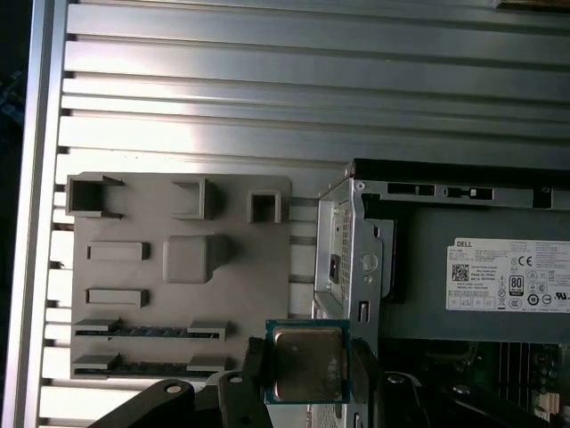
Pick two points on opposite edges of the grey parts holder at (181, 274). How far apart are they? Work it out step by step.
Actual span ≈ 21.6 cm
Edges: (74, 274), (287, 278)
Span in the image = √((287 - 74)² + (278 - 274)²) = 213 px
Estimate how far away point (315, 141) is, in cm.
36.8
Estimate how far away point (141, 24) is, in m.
0.368
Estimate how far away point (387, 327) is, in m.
0.205
